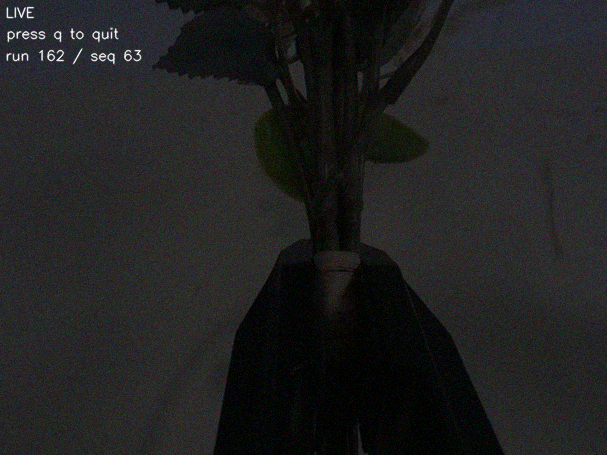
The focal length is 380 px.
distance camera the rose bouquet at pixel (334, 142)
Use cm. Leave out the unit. 9.0
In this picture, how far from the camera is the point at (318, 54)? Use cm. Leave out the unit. 9.3
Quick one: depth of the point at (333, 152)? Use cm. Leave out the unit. 8.9
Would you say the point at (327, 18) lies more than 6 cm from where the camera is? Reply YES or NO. YES.
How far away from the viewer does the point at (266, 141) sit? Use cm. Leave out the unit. 10.6
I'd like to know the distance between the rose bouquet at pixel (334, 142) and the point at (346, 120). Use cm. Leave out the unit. 0.7
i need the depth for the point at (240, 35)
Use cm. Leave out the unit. 9.6
